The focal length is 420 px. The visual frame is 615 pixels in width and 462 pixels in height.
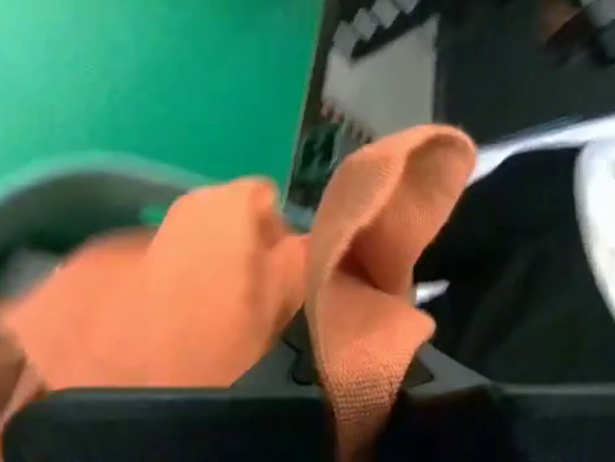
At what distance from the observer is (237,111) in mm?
341

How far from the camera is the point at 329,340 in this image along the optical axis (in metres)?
0.073

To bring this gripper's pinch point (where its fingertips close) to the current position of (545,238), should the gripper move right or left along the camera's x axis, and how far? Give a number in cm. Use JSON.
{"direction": "right", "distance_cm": 28.5}

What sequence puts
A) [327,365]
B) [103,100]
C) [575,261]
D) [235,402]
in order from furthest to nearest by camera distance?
[575,261] → [103,100] → [327,365] → [235,402]

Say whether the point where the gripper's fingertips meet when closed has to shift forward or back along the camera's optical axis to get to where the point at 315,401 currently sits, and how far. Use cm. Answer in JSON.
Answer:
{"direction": "back", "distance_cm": 7.5}

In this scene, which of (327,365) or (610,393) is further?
(327,365)

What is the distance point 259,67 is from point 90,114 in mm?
162

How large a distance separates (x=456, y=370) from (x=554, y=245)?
0.524 meters

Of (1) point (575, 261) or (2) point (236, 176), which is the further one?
(1) point (575, 261)

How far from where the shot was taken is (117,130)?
10.56 inches

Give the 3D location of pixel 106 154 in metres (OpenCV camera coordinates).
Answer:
(-0.128, -0.049, 0.261)

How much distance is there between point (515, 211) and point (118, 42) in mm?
485

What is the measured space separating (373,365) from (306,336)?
0.015 metres

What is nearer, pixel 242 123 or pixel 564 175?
pixel 242 123

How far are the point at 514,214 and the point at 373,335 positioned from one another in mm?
530

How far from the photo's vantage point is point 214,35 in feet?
1.114

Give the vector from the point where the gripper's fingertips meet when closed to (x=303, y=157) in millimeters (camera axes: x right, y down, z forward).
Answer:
(-11, -86, 264)

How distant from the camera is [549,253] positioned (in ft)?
1.673

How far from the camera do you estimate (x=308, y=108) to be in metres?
0.405

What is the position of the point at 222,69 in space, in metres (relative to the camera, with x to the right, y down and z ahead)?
(-0.070, -0.132, 0.338)

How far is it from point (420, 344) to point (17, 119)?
256 millimetres

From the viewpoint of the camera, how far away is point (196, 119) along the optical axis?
0.313 meters

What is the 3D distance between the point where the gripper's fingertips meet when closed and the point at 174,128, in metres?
0.235

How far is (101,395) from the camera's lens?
0.113 ft

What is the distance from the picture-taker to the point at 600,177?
49.0 cm

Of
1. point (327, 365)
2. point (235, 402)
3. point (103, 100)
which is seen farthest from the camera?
point (103, 100)

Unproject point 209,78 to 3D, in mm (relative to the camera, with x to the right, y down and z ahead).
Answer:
(-78, -121, 327)
